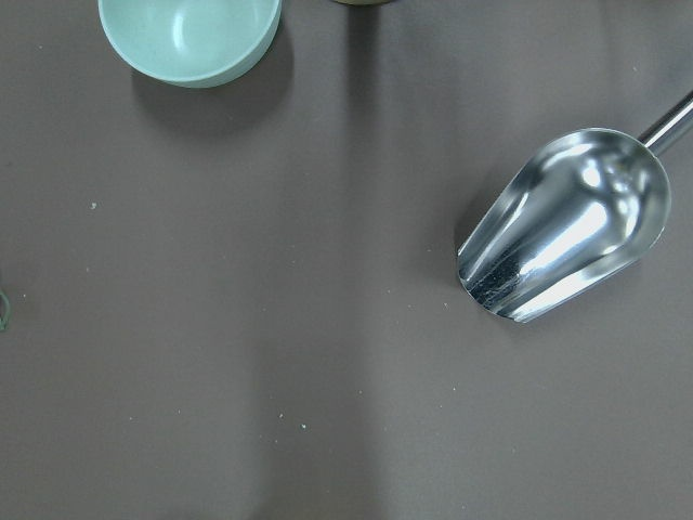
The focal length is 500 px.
<question>How far is the spot at pixel (423,264) from me, looking through this camera? Reply in plain English.</question>
<answer>The spot at pixel (423,264) sits 37.8 cm from the camera.</answer>
<question>Distance from camera to the spot at pixel (274,225): does it exceed 18 cm? Answer yes or no.</question>
<answer>Yes.</answer>
<question>From where this photo was taken, how far away is the spot at pixel (448,59)? Reply in plain English.</question>
<answer>The distance from the camera to the spot at pixel (448,59) comes out to 38.4 cm.</answer>
<question>Compute the depth of the spot at pixel (199,127) in camera coordinates. Reply in plain English.</question>
<answer>Seen from the camera, the spot at pixel (199,127) lies at a depth of 40.4 cm.</answer>
<question>From the camera, how far is the spot at pixel (191,360)? Reply in plain English.</question>
<answer>The distance from the camera to the spot at pixel (191,360) is 39.4 cm.</answer>
<question>Camera distance of the spot at pixel (164,453)? Reply in plain English.</question>
<answer>The camera sees the spot at pixel (164,453) at a depth of 39.3 cm.</answer>
<question>the depth at the spot at pixel (60,43)? Reply in plain English.</question>
<answer>From where the picture was taken, the spot at pixel (60,43) is about 42.2 cm away.</answer>
<question>How far apart, point to point, are the spot at pixel (274,225) and the spot at pixel (423,264)? Reply in plain English.</question>
<answer>The spot at pixel (274,225) and the spot at pixel (423,264) sit about 12.0 cm from each other.</answer>
